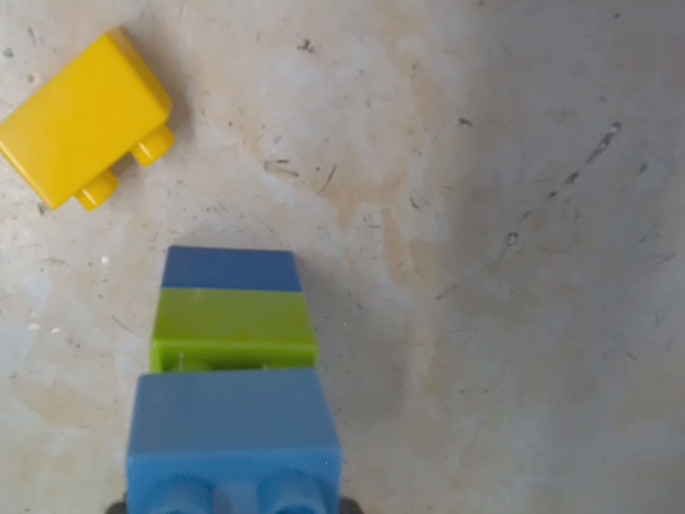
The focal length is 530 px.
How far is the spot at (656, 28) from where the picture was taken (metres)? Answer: ~0.128 m
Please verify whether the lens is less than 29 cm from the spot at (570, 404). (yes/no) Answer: Yes
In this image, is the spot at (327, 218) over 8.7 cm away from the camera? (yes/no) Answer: Yes
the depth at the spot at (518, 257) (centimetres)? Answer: ~14.7 cm
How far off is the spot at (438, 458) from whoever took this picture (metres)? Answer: ~0.171 m
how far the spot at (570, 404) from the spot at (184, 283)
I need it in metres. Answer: ~0.117 m
